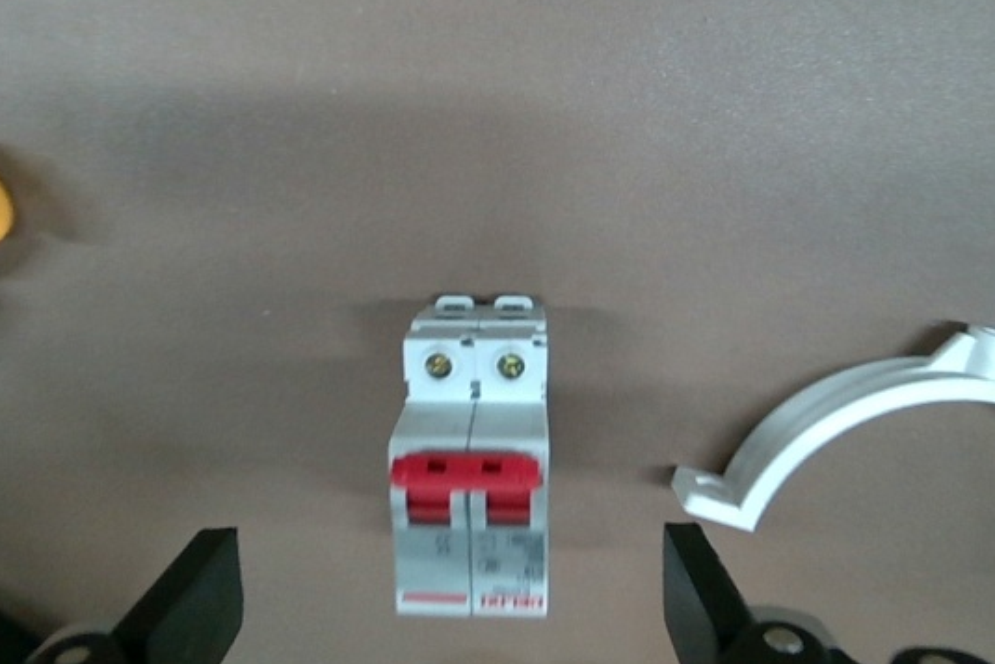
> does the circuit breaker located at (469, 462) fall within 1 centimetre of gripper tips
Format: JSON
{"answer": false}
